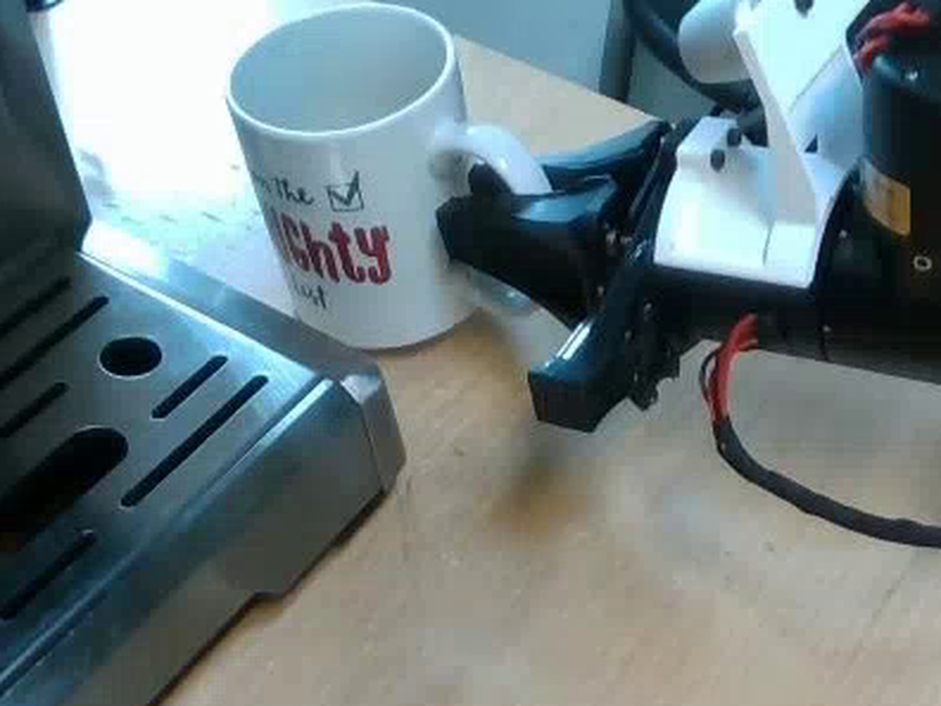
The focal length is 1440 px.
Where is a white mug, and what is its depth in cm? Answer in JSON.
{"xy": [340, 169], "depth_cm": 46.8}
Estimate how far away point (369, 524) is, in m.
0.495
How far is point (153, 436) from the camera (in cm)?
43.7
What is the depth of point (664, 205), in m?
0.423
